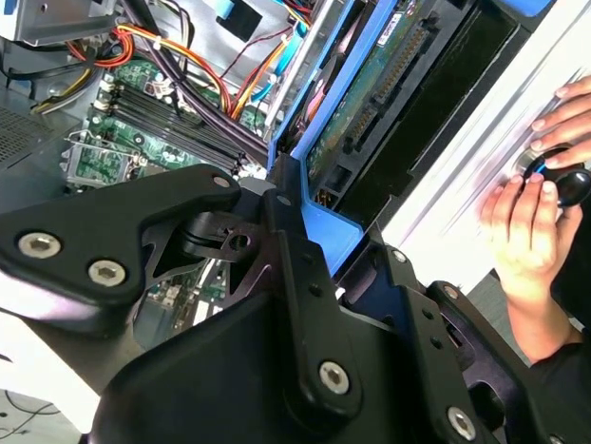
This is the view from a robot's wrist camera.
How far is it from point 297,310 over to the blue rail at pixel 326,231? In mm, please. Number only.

59

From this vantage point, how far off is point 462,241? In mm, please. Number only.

485

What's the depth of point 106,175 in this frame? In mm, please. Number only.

402

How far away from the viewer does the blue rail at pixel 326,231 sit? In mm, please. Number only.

131

